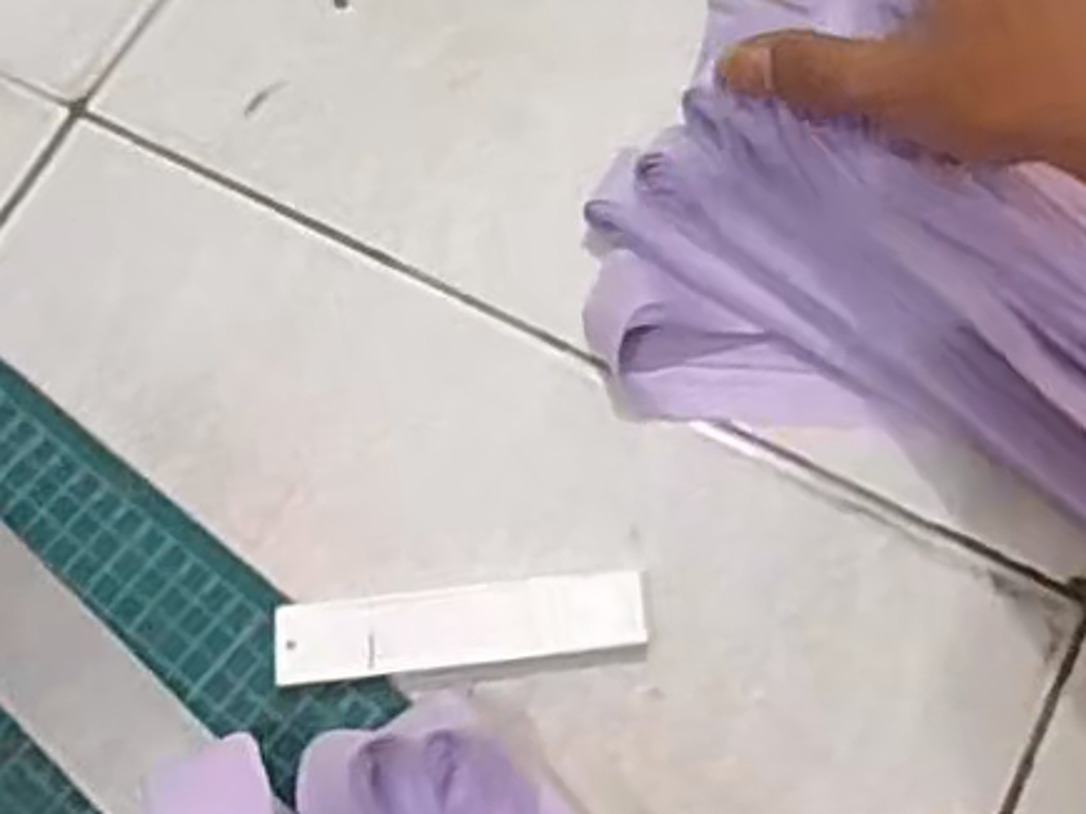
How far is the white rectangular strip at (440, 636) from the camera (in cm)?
46.3
